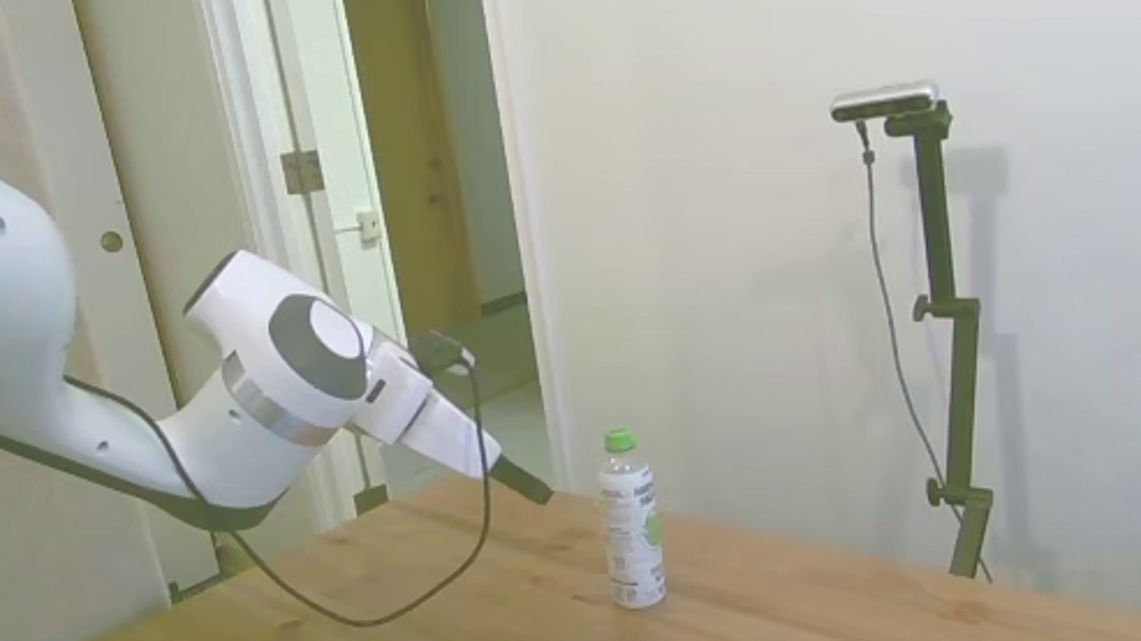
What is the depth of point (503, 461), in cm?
81.2
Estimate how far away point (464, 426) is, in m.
0.74
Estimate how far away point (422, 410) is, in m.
0.74
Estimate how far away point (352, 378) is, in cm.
66.0
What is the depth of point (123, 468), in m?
0.61
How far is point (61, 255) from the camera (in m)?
0.50
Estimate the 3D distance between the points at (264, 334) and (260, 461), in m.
0.09
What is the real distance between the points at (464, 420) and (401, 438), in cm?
5.2
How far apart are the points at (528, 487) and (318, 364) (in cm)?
26.5
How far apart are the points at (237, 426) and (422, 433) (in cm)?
14.7
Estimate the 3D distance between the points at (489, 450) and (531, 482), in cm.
9.6
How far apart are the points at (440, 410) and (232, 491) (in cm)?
16.8
